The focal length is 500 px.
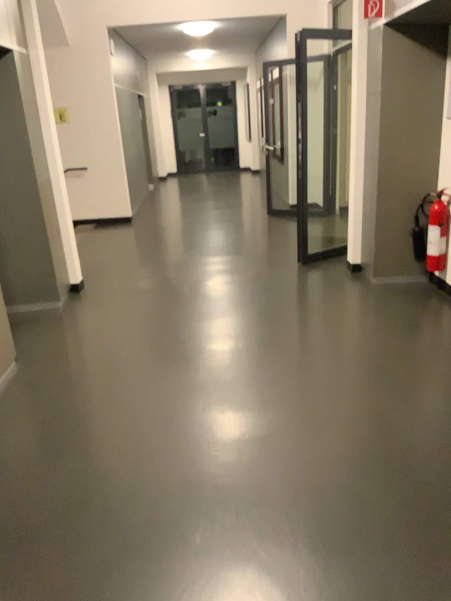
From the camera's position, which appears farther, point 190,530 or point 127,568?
point 190,530

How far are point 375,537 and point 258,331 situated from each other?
192 cm

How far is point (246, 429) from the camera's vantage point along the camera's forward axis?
2523 millimetres

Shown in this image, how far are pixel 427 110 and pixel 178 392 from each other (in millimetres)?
2971

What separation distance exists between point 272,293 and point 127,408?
1933mm

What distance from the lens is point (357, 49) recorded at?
420 cm

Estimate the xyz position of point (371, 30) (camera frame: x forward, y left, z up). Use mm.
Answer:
(3840, -1118, 2010)

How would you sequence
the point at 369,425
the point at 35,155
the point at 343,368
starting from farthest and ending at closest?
the point at 35,155 > the point at 343,368 > the point at 369,425

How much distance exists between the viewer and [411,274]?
14.7 ft

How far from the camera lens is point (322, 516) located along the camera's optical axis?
196 cm

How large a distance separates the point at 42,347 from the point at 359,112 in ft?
10.3

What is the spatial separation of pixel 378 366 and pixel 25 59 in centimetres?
355

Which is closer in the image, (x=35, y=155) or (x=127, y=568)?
(x=127, y=568)

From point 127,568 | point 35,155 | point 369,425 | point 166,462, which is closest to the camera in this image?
point 127,568

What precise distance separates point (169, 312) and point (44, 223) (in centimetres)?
131

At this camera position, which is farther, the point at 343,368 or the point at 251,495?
the point at 343,368

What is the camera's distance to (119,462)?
7.72ft

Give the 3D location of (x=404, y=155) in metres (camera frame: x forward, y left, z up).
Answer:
(4.14, -1.48, 1.14)

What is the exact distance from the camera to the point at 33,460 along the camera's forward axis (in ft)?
7.91

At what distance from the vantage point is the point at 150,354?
3398mm

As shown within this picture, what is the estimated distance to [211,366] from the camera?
10.4ft

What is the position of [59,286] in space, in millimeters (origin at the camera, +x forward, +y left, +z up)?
(4422, 1456, 66)

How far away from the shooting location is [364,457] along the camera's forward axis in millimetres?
2264
